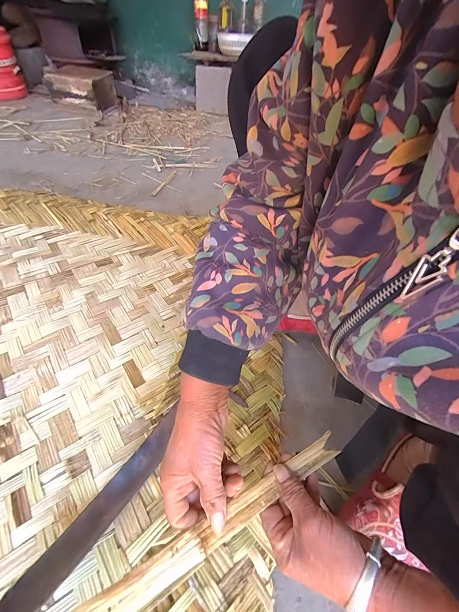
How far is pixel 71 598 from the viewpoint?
11.13 inches

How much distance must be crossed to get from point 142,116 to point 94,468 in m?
1.474

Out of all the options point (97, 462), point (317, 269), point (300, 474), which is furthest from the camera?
point (97, 462)

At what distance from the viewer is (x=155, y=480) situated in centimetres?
35.6

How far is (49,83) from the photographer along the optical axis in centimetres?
123.8

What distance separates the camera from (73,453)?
0.377m

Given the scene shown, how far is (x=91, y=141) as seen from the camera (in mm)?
1137

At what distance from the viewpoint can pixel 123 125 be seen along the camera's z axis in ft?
4.038

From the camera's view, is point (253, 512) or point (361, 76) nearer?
point (361, 76)

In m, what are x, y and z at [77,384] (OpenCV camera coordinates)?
(-0.244, 0.126, 0.443)

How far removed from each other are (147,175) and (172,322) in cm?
68.6

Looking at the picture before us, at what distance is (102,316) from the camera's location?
537 millimetres

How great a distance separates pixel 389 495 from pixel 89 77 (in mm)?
1692

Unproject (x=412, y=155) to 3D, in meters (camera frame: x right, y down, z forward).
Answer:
(0.097, -0.080, 0.146)

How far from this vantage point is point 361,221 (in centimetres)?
17.7

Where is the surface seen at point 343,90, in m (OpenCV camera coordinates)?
(0.068, -0.128, 0.165)

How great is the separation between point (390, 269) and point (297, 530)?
0.243m

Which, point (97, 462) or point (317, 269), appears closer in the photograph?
point (317, 269)

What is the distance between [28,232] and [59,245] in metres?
0.103

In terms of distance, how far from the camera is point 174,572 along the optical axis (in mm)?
241

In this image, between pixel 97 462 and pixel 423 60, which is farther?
pixel 97 462

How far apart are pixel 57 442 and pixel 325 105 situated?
1.585 feet

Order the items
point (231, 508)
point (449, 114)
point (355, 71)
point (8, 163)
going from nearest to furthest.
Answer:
1. point (449, 114)
2. point (355, 71)
3. point (231, 508)
4. point (8, 163)
